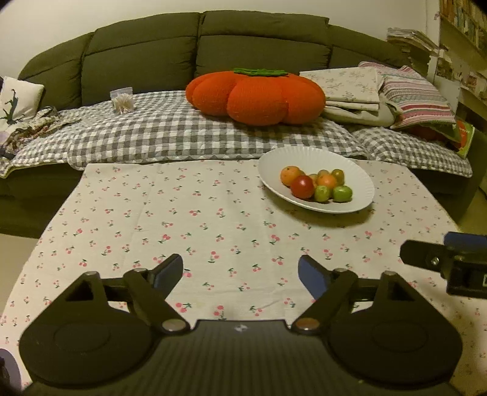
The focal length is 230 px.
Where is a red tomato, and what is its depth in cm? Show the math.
Pixel: (301, 187)
Endpoints: (299, 176), (305, 199)
Apparent span = √((305 - 299)² + (199 - 176)²) = 24 px
Physical span ≈ 3.6 cm
Distance from the camera = focal length × physical span / apparent span = 230 × 3.6 / 24 = 34.5 cm
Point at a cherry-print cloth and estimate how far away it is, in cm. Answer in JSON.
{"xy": [240, 239], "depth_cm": 30.4}
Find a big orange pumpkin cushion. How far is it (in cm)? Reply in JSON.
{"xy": [252, 98], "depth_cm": 43.3}
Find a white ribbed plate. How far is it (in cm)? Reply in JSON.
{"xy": [312, 160], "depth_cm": 44.7}
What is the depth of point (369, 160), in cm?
47.6
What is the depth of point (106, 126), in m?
0.472
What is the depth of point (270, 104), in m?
0.440
